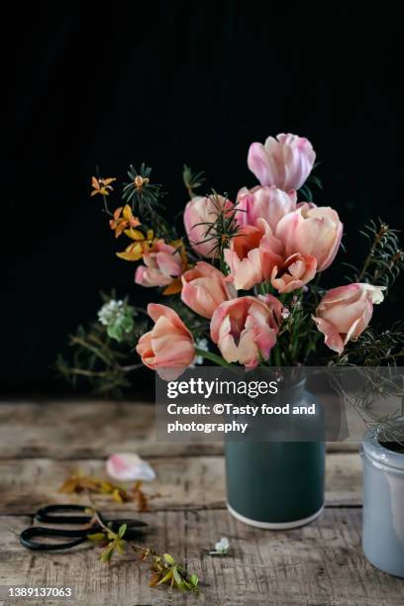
Question: How wide must the gripper open to fit around the yellow flower sprig at (138, 245)?
Answer: 0.1 feet.

Question: For my lab report, what is the width of the green foliage at (155, 560)?
Answer: 0.1 feet.

Question: Measured side to side, is the pink tulip at (166, 344) larger than 0.2 feet?
Answer: No.

